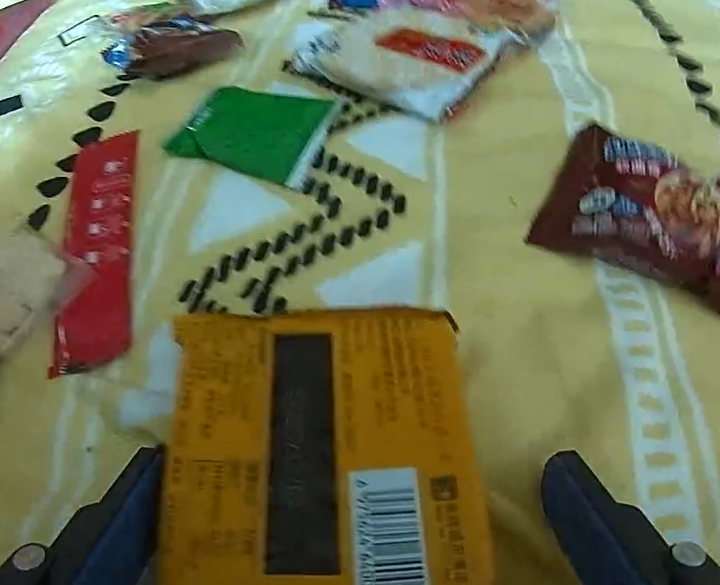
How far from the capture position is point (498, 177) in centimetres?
17.7

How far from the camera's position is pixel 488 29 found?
214 millimetres

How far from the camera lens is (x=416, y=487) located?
9.4 centimetres

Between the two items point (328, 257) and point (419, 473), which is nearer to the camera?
point (419, 473)

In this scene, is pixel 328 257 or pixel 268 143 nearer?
pixel 328 257

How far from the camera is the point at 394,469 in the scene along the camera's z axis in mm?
97

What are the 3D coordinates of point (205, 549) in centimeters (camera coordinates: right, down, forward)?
(-3.2, 5.2, 8.6)

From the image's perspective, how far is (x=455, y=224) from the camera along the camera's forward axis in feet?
0.540

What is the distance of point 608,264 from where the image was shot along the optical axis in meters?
0.148

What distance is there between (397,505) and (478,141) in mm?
148

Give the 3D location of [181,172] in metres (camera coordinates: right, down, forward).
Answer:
(-0.074, -0.050, 0.188)

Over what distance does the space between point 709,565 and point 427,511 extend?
57 millimetres

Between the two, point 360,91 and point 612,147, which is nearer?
point 612,147

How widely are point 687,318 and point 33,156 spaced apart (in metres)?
0.303

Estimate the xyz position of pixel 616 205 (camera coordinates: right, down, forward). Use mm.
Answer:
(87, -31, 148)

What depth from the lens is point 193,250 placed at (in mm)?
165

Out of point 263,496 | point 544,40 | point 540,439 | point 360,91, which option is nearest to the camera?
point 263,496

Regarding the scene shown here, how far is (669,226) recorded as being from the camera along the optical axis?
0.138 m

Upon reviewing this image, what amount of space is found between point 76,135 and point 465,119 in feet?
0.638

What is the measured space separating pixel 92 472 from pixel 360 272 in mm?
102

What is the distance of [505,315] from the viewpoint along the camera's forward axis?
14.4 centimetres

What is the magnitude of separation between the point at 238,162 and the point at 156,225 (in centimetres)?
4.1

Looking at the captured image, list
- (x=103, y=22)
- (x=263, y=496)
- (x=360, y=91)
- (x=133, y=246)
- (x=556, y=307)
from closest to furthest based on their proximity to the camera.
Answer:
(x=263, y=496), (x=556, y=307), (x=133, y=246), (x=360, y=91), (x=103, y=22)
